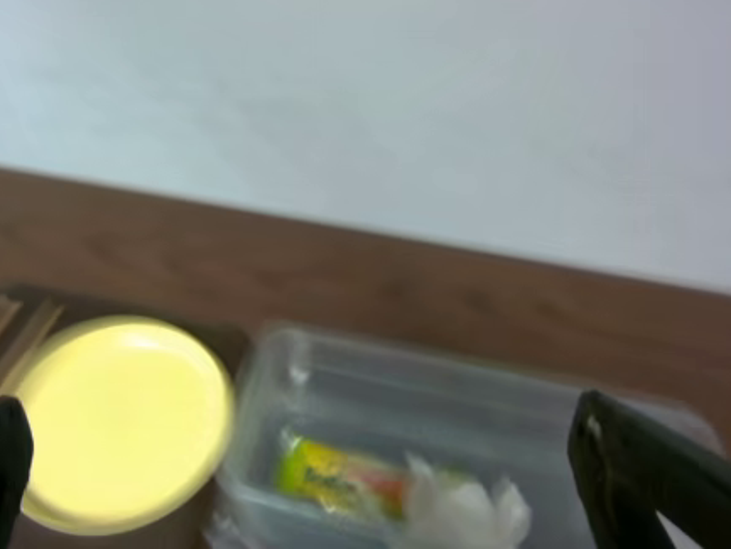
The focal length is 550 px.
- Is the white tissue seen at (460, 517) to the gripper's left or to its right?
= right
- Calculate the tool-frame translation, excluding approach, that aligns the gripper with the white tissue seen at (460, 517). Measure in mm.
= right by 120 and down by 267
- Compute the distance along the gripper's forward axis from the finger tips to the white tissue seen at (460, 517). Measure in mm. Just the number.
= 200
